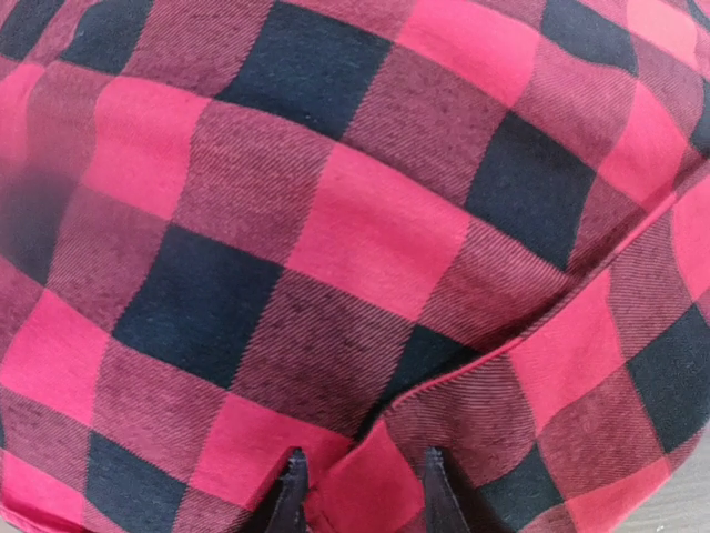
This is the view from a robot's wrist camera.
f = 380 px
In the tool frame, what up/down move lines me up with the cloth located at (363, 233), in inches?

Move 2.1 inches up.

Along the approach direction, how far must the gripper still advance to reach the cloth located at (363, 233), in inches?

Around 1.2 inches forward.

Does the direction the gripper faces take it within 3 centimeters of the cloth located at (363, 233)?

no

